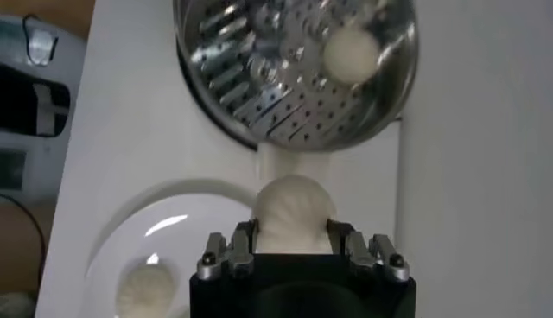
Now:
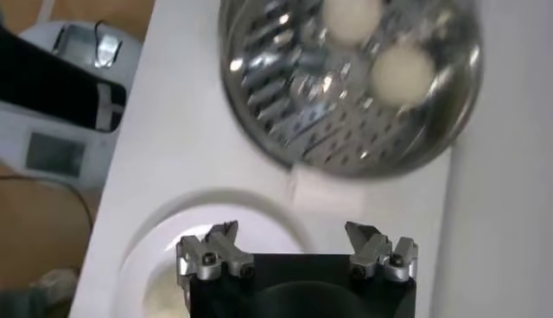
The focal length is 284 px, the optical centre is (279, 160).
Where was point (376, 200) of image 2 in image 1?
[337, 177]
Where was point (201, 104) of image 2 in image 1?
[158, 95]
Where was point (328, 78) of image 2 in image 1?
[285, 60]
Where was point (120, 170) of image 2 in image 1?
[76, 170]
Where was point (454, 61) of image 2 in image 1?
[395, 40]
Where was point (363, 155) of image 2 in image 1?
[323, 131]
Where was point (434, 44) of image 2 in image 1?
[376, 26]
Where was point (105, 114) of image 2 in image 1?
[47, 117]
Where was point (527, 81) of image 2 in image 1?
[456, 58]
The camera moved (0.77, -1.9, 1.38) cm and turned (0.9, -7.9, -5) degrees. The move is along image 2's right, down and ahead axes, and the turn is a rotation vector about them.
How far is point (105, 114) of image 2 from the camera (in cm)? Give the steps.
In image 1: (47, 117)
Lens distortion: small
With the camera's turn undone = (47, 117) rotated by (-0.9, 7.9, 5) degrees = (110, 109)
Parallax in x = 110 - 105 = 5 px, too small to triangulate
Depth by eye ~ 91.6 cm
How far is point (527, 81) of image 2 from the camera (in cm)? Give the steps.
In image 1: (456, 58)
Lens distortion: small
With the camera's turn undone = (456, 58) rotated by (-0.9, 7.9, 5) degrees = (524, 72)
Parallax in y = 72 - 81 = -9 px, too small to triangulate
Depth by eye ~ 44.6 cm
